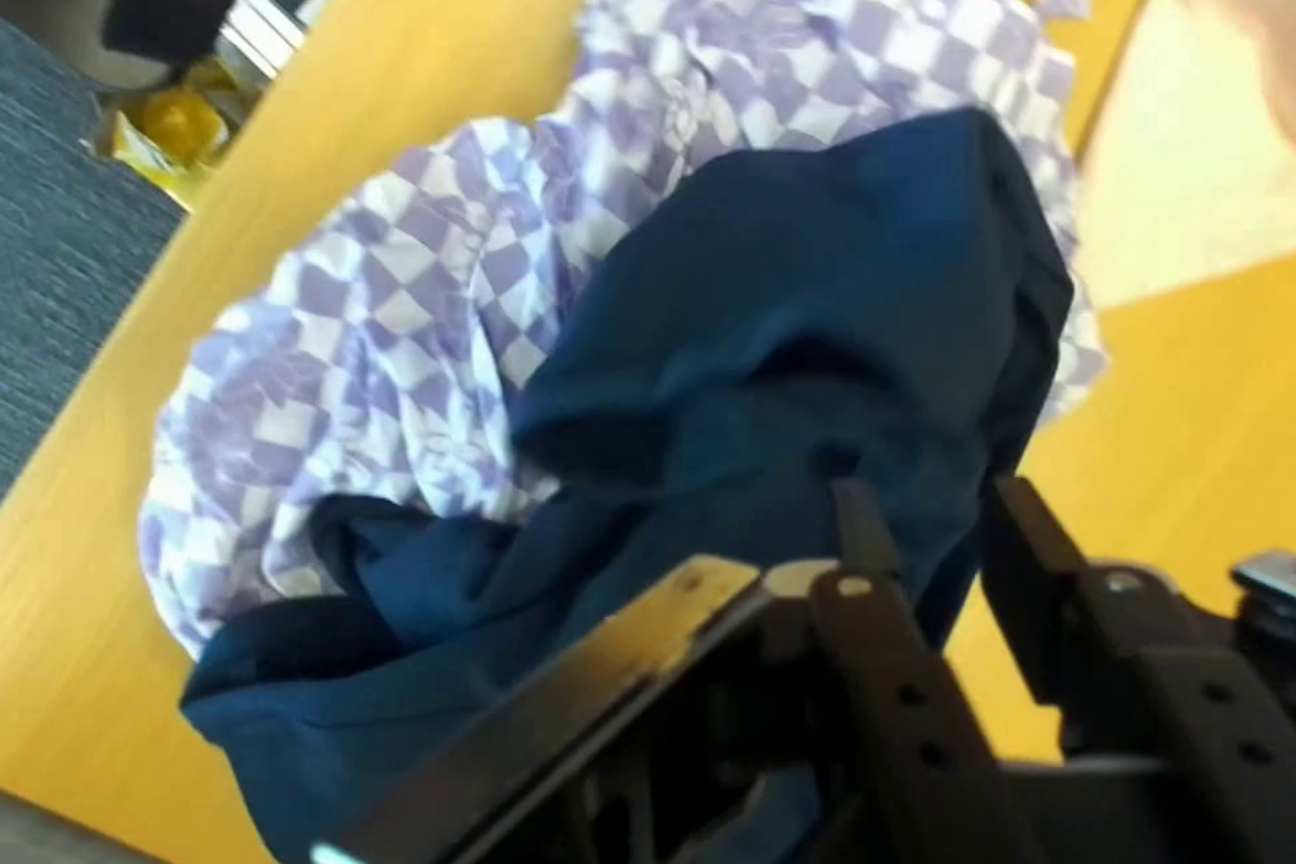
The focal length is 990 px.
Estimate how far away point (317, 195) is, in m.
0.334
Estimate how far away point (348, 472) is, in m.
0.311
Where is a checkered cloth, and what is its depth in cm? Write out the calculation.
Pixel: (353, 351)
Opposite edges: (156, 423), (1040, 18)
Size in the image = sqrt((1040 - 156)^2 + (423 - 18)^2) = 972 px
Physical size: about 30.9 cm
Depth = focal length * physical size / size in the image = 990 * 30.9 / 972 = 31.5 cm
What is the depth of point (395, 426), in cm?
30.9
